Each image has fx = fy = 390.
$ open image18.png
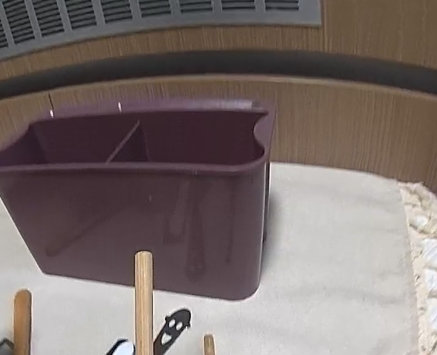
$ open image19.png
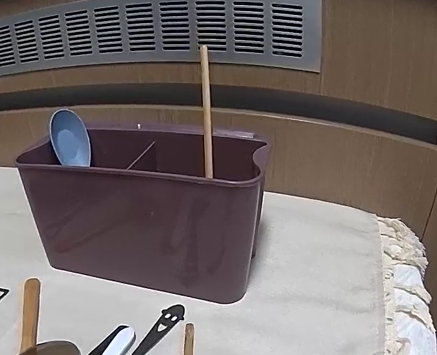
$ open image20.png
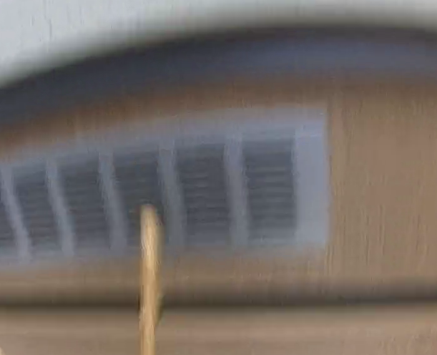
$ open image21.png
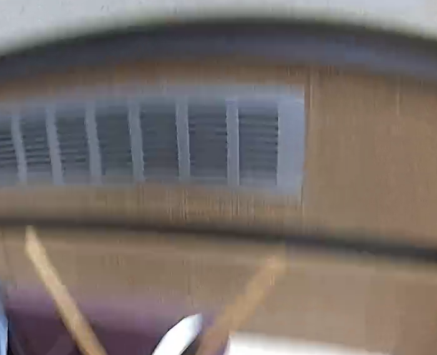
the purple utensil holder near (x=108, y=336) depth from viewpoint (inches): 8
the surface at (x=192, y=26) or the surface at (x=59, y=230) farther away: surface at (x=59, y=230)
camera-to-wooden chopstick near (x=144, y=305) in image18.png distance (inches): 5
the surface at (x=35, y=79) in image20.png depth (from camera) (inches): 8
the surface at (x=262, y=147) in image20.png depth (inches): 8
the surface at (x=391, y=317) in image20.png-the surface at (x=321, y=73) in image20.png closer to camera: surface at (x=321, y=73) in image20.png
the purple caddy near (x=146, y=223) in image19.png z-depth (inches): 10
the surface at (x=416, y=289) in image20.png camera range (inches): 9
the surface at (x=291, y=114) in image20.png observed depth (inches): 8
